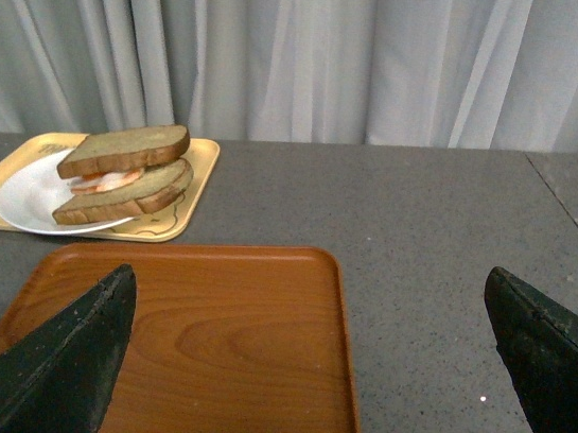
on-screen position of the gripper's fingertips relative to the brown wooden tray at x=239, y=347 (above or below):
above
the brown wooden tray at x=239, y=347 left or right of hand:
left
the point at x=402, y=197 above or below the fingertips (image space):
above
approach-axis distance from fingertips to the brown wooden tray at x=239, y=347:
16.5 centimeters
